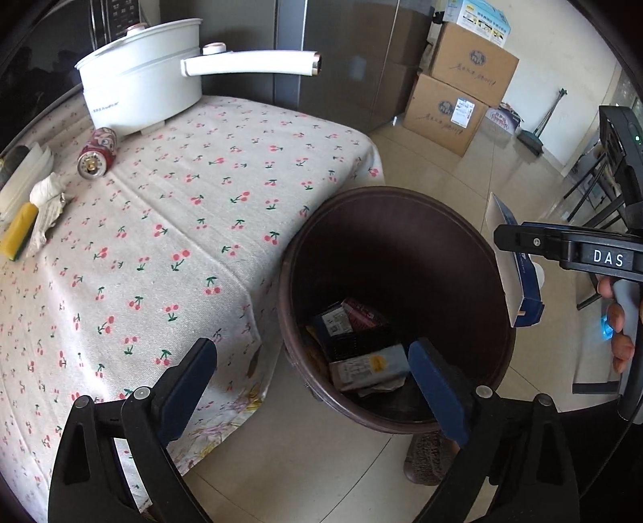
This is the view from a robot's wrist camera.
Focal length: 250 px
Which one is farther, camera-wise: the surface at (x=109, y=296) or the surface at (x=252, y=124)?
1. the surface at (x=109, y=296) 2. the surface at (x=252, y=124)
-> 2
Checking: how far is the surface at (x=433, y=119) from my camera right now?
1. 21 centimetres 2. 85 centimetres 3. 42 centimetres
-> 2
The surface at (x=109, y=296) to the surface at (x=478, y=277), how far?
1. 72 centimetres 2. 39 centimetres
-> 2
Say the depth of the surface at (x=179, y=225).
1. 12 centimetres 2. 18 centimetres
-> 2
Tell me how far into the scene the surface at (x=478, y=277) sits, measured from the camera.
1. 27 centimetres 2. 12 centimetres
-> 1
